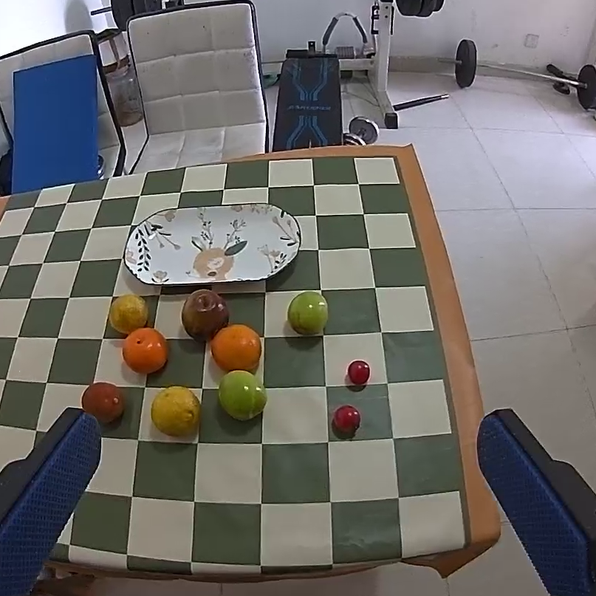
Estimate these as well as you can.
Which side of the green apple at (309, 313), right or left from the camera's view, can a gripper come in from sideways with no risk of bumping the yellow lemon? right
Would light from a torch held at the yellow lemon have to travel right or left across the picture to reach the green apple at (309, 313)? right
